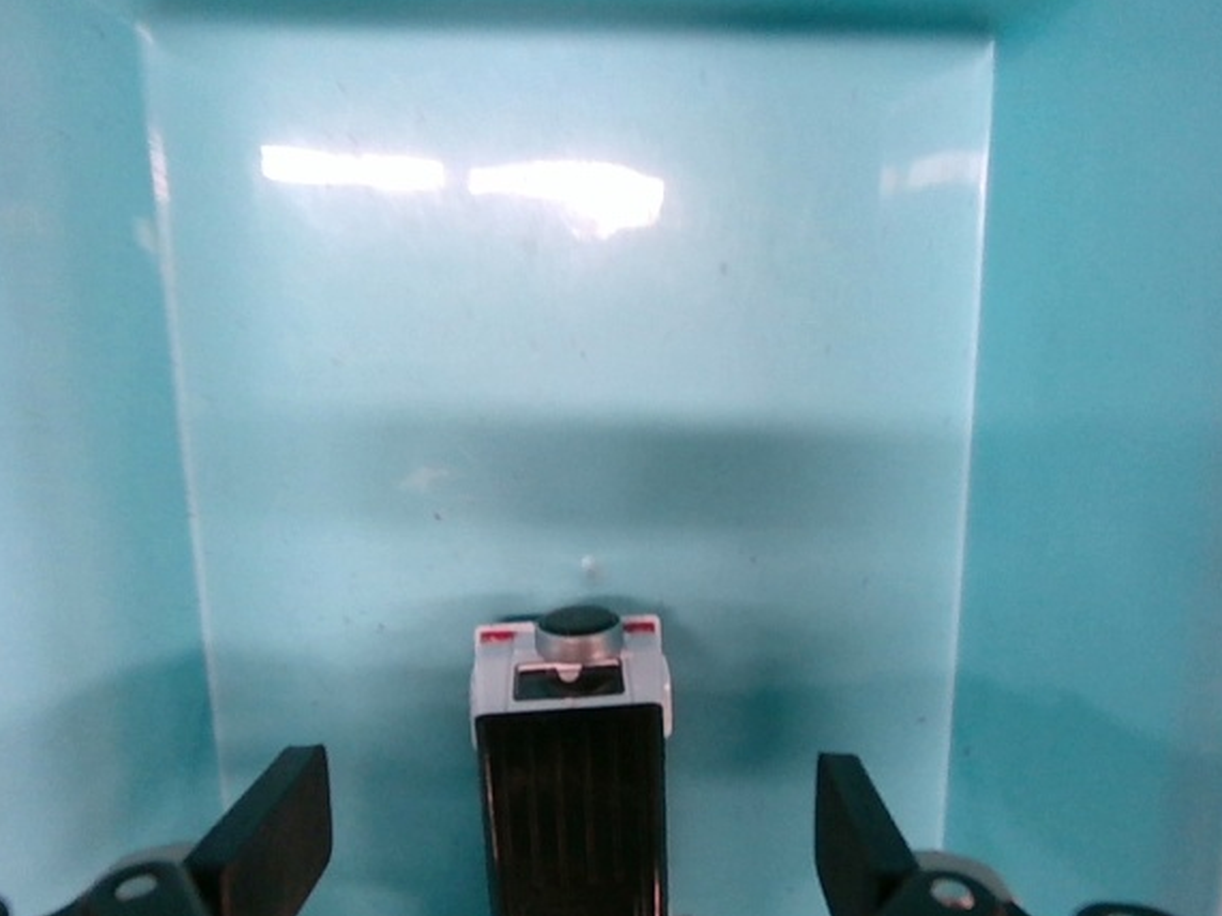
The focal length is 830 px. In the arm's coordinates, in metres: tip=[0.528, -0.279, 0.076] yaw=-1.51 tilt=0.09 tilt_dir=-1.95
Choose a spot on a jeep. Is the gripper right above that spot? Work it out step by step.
Jeep: pixel (572, 814)
Spot straight below the gripper: (577, 719)
Gap right in the image: about -0.001 m
Gap up in the image: about -0.023 m
Image right, in the arm's axes = (cos(yaw), sin(yaw)) = (cos(-1.51), sin(-1.51)) = (0.061, -0.998)
Image up, in the arm's axes = (-sin(yaw), cos(yaw)) = (0.998, 0.061)
Move = gap right * image right + gap up * image up = -0.001 * (0.061, -0.998) + (-0.023) * (0.998, 0.061) = (-0.023, 0.000) m
Goal = tip + move = (0.528, -0.279) + (-0.023, 0.000) = (0.505, -0.279) m
Length of the move = sqrt((-0.023)^2 + 0.000^2) = 0.023 m
Lined up (within 0.02 m)? 0.023 >= 0.02, so no
